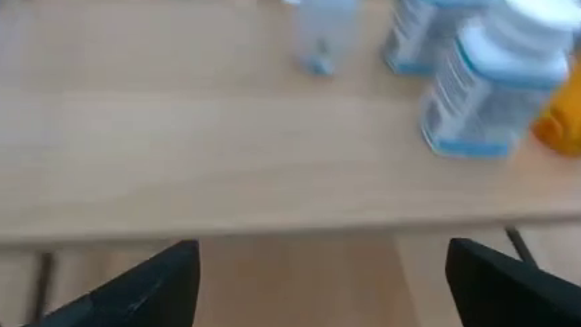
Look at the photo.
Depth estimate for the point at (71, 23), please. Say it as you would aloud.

twenty-seven centimetres

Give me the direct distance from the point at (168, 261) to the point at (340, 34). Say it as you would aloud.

nineteen centimetres

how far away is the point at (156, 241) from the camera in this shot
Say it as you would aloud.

eighteen centimetres

